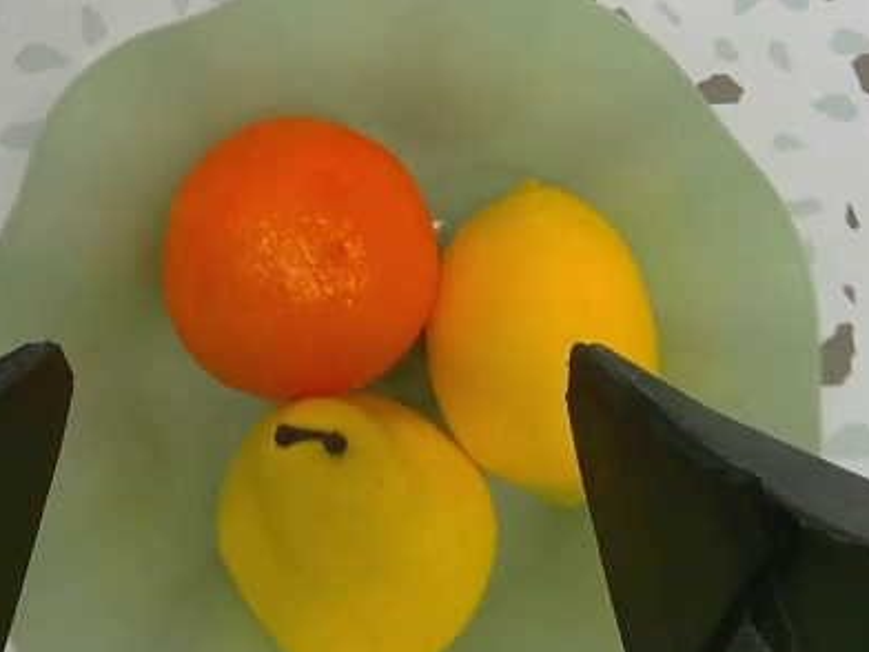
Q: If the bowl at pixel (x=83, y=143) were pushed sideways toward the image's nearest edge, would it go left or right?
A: left
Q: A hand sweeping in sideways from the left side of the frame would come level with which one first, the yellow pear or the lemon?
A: the yellow pear
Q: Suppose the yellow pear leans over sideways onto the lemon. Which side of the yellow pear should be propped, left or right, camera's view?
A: right
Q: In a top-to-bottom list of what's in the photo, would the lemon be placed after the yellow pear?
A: no
